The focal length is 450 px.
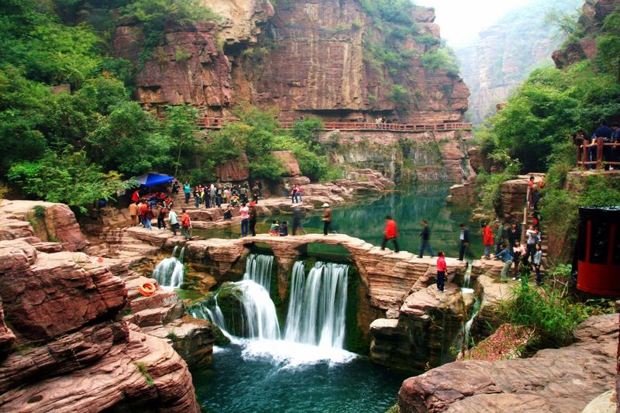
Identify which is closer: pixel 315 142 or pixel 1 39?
pixel 1 39

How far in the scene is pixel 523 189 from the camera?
16.0m

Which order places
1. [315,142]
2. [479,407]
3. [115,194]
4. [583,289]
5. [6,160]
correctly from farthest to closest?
[315,142], [115,194], [6,160], [479,407], [583,289]

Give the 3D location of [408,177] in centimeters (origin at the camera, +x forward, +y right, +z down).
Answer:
(4366, 954, -286)

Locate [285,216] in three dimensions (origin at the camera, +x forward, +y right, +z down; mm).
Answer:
(24844, -1351, 558)

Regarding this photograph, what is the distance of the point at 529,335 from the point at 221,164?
2183 cm

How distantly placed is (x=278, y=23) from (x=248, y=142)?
62.7ft

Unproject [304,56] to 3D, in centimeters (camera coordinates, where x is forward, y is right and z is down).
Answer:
(4172, -47, -1397)

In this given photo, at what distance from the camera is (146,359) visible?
7.96 m

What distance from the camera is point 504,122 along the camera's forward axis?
20.7 m

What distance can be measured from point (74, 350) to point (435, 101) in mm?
48386

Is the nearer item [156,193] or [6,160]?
[6,160]

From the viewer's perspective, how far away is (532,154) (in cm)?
2022

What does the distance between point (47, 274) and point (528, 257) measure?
10678mm

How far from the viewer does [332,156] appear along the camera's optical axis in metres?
38.8

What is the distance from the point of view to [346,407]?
31.9 feet

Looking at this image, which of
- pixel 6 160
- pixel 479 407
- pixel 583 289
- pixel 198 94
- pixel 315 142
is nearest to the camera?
pixel 583 289

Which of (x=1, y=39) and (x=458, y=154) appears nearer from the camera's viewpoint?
(x=1, y=39)

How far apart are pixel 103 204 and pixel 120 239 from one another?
2.62 m

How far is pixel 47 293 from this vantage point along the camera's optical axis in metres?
7.14

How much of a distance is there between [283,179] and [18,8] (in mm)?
17568

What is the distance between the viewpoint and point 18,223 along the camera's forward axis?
10.4m

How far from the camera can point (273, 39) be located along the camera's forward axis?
41.8m
